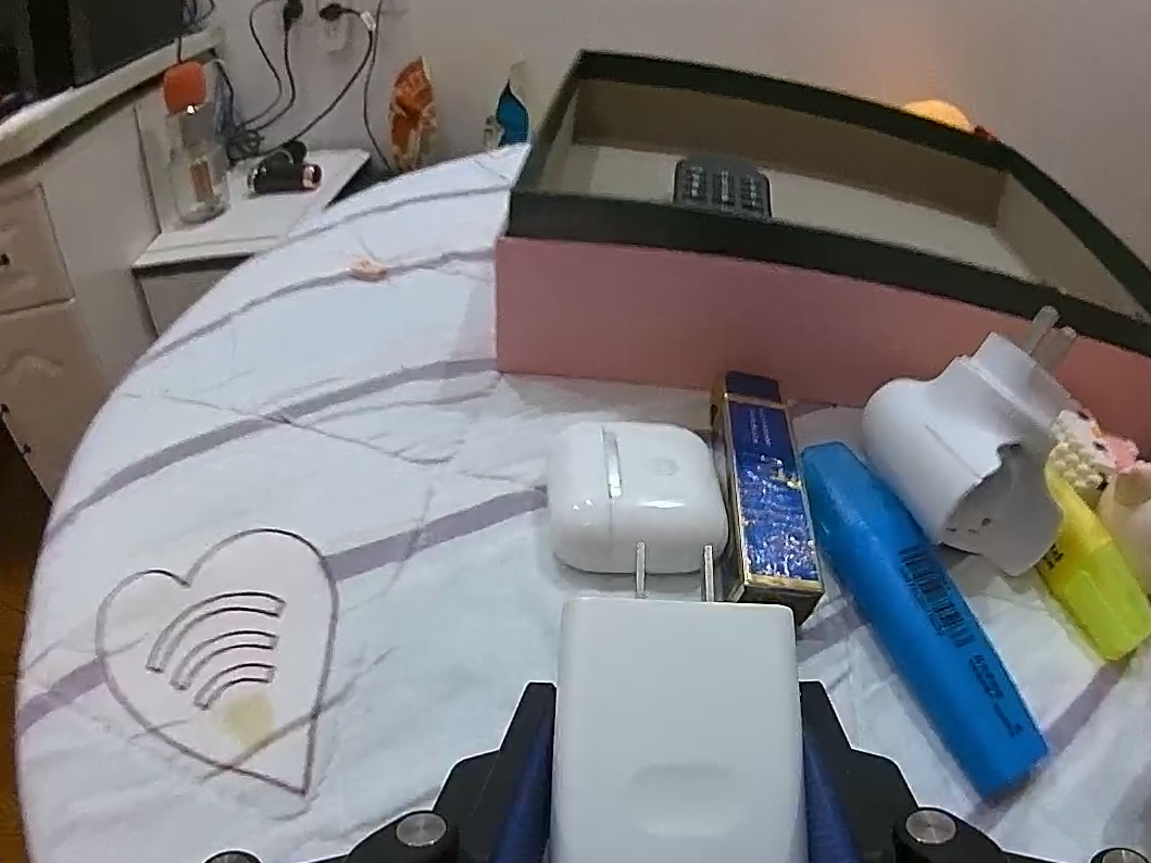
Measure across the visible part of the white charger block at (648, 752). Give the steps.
Actual span: about 3.7 cm
Edge pixels: (553, 752), (801, 752)
Span in pixels = 801 - 553 = 248 px
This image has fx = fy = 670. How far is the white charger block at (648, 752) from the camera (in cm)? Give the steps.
Distance = focal length * actual span / span in pixels = 670 * 3.7 / 248 = 10.0 cm
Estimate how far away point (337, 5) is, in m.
0.746
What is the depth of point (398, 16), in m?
0.802
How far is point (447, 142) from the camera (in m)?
1.002
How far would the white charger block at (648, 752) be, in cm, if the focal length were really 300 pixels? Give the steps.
Distance = focal length * actual span / span in pixels = 300 * 3.7 / 248 = 4.5 cm
